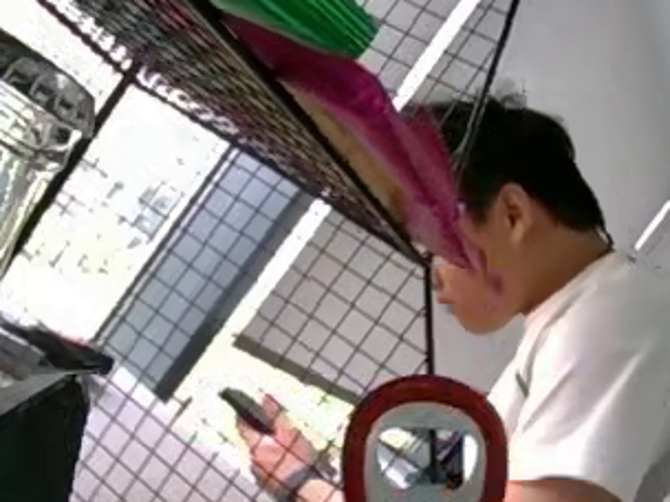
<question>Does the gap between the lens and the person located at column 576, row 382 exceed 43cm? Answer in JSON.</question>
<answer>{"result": true}</answer>
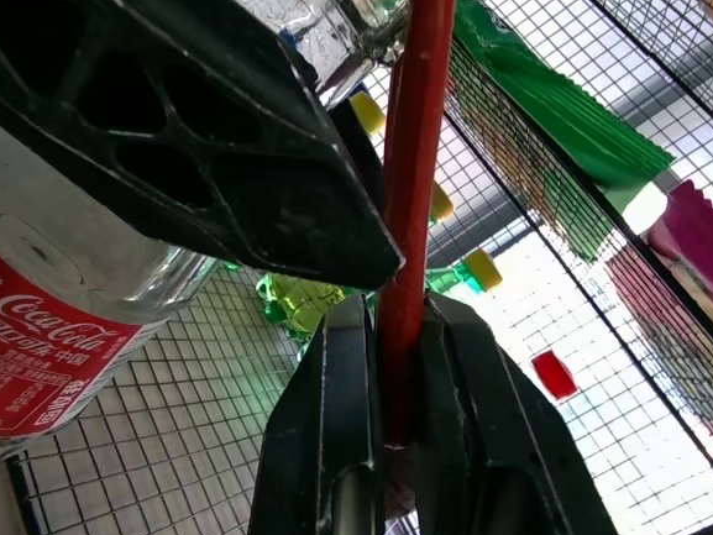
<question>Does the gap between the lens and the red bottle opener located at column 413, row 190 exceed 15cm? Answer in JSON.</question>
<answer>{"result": false}</answer>
